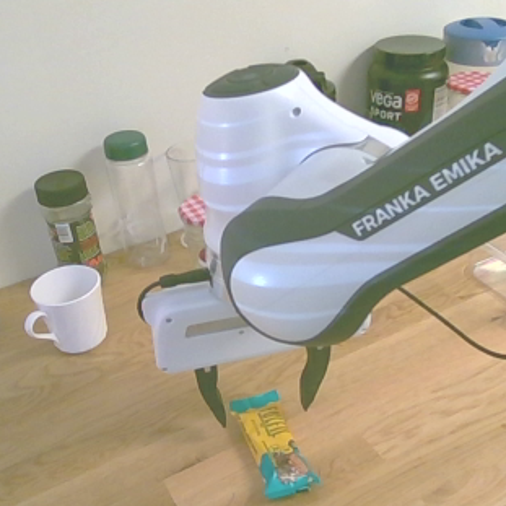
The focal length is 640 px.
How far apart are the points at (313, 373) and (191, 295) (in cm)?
15.7
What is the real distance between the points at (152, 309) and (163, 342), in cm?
3.0
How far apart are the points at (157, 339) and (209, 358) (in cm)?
5.3
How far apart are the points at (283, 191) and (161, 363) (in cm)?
23.7
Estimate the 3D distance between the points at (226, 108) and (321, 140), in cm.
6.6
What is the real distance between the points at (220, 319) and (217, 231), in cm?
9.0
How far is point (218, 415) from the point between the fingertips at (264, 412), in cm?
5.3
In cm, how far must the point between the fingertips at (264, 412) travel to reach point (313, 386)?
6.1
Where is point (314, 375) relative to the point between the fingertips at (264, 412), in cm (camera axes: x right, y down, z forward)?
4.8, -4.2, -3.3
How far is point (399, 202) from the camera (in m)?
0.31
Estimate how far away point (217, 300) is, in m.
0.53
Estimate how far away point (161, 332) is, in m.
0.54
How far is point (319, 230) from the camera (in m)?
0.33
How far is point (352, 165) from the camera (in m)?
0.39
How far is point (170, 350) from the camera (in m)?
0.55
